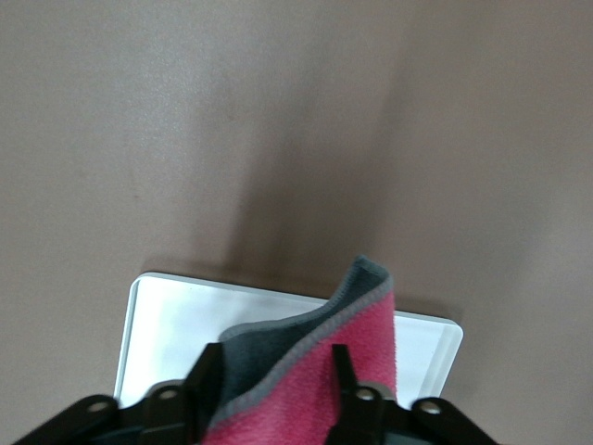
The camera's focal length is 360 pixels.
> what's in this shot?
A black two-fingered gripper is at a pink and grey cloth over a white rectangular tray on a plain beige-grey surface.
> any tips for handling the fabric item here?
It's soft and floppy, so pinch a good fold of it firmly and expect the loose parts to droop.
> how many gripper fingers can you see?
Two
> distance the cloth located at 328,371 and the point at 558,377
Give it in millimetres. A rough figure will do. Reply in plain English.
~284 mm
